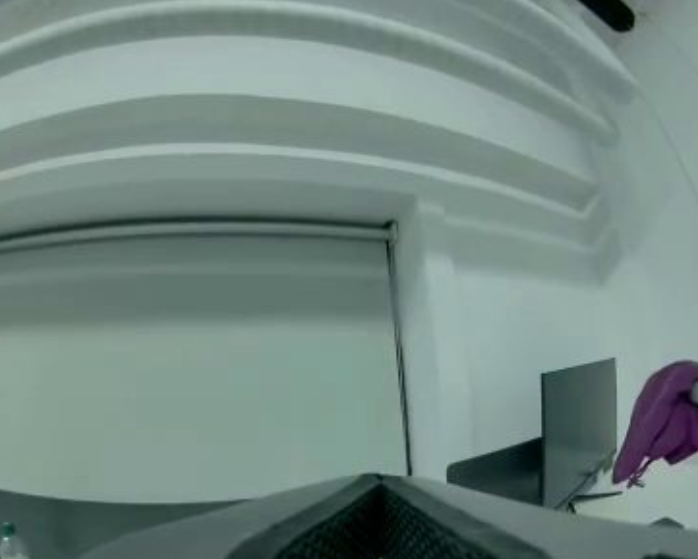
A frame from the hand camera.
Check which of the spot at (559, 159) and the spot at (364, 451) is farther from the camera. -> The spot at (559, 159).
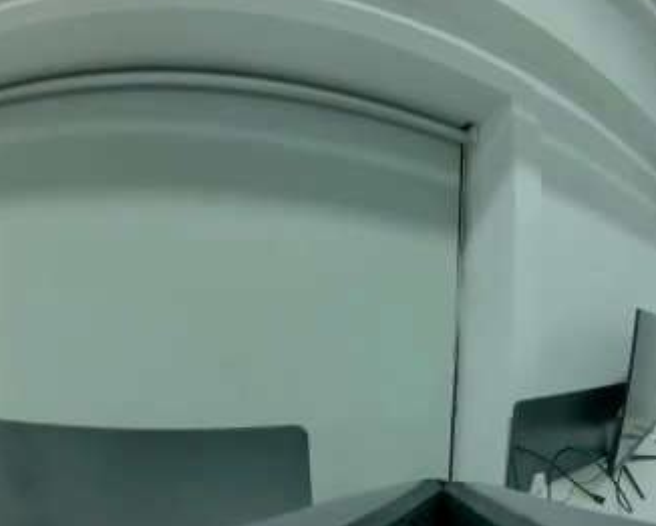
Check which of the spot at (570, 281) and the spot at (407, 146) is farther from the camera. -> The spot at (407, 146).
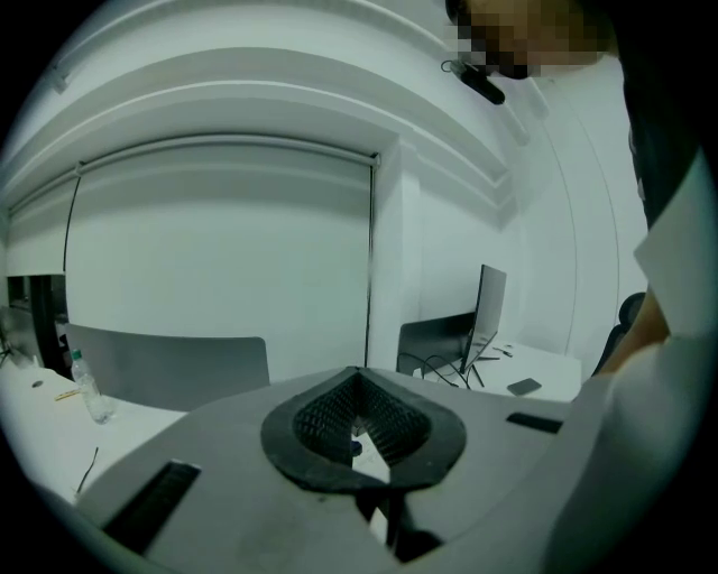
Check which of the spot at (213, 339) and the spot at (415, 285) is farther from the camera. -> The spot at (415, 285).
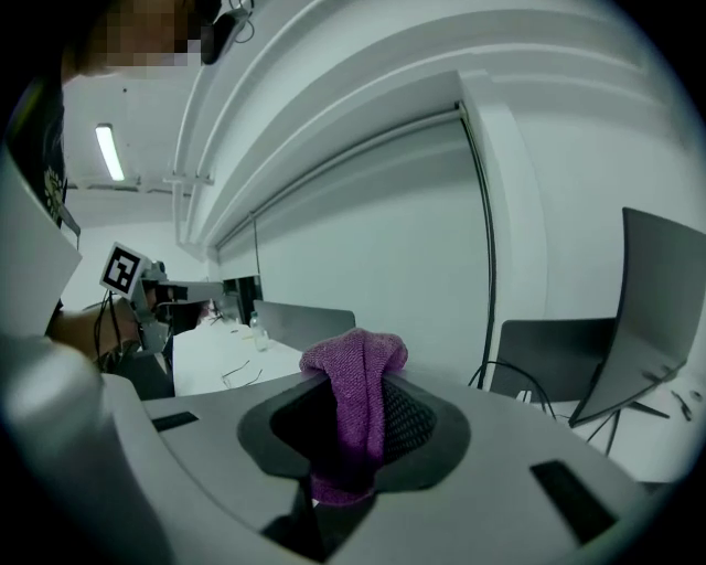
Check which of the spot at (439, 355) and the spot at (211, 276) is farther from the camera. -> The spot at (211, 276).
